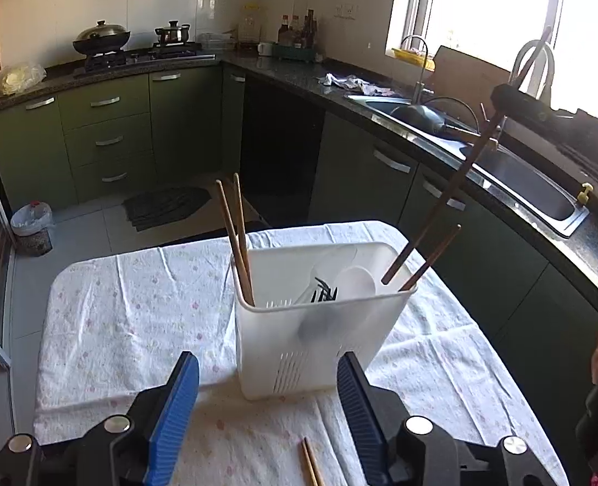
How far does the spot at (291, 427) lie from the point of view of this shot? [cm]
30.5 centimetres

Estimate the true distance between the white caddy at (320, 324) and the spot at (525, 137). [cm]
119.8 centimetres

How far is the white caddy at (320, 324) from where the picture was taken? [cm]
25.0 centimetres

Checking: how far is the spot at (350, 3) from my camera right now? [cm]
144.3 centimetres

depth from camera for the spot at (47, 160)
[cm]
134.4 centimetres

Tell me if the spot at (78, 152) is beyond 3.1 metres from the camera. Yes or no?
no

